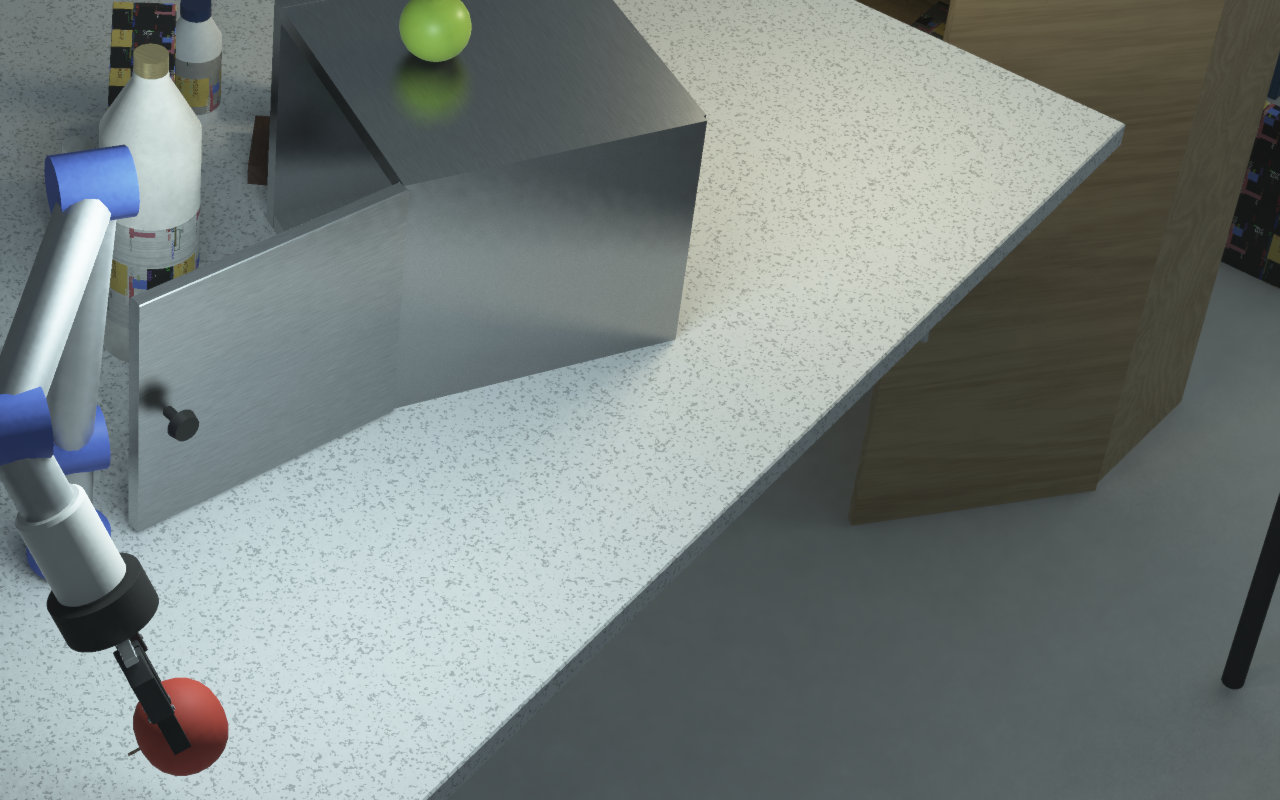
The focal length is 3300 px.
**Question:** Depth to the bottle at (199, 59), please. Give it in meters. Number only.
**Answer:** 3.19

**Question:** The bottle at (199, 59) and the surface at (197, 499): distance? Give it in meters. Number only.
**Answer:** 0.55

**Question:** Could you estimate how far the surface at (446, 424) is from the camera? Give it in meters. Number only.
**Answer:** 2.95

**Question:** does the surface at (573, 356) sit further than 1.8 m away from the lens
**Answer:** Yep

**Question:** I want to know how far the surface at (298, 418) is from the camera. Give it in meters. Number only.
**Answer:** 2.86

